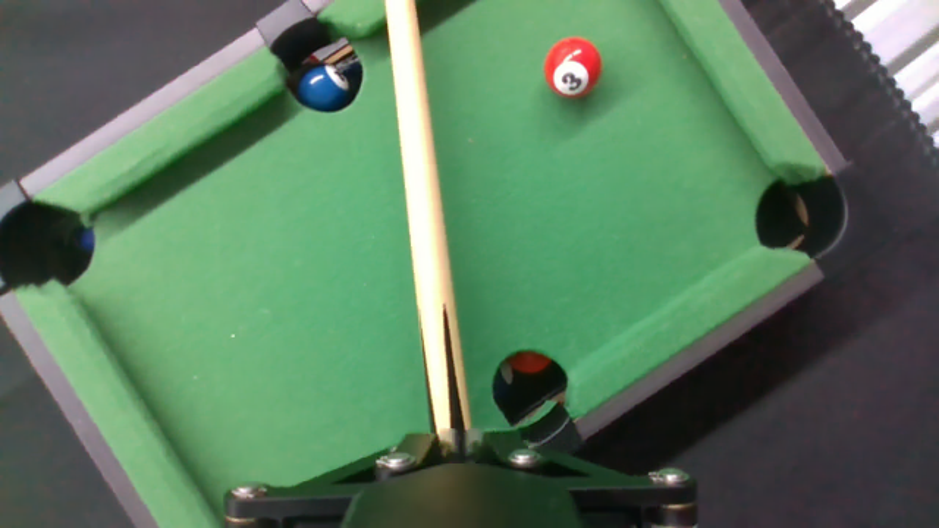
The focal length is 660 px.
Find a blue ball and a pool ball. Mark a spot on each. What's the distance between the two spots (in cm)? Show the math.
Blue ball: pixel (324, 94), depth ≈ 30.6 cm
Pool ball: pixel (572, 60), depth ≈ 28.4 cm
Offset across the image ≈ 11.1 cm
Depth offset = 30.6 - 28.4 = 2.2 cm
Distance = √(offset across the image² + depth offset²) = √(11.1² + 2.2²) = 11.3 cm
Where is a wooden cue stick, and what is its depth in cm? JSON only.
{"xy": [418, 159], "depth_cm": 28.0}
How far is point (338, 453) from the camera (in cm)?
29.9
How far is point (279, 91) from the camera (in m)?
0.295
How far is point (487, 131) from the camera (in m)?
0.305
